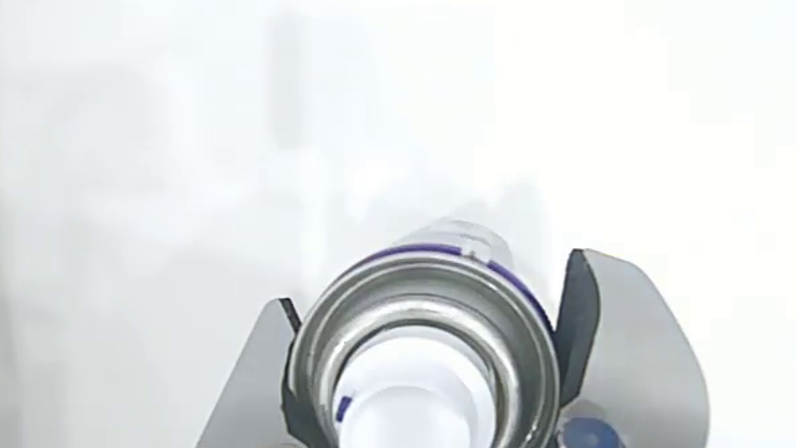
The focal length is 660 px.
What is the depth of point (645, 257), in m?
0.20
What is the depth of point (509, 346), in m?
0.10
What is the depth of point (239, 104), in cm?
20.7
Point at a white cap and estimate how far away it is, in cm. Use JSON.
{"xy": [416, 406], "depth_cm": 8.3}
